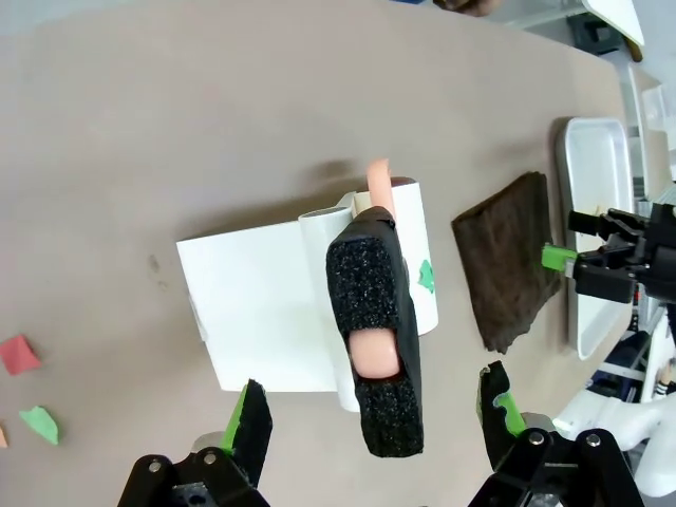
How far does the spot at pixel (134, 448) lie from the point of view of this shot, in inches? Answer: about 8 in
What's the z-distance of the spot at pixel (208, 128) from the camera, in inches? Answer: about 9 in
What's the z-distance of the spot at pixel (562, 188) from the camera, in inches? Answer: about 17 in
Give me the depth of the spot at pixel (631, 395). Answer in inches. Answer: about 65 in
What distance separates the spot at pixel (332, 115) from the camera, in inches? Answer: about 12 in
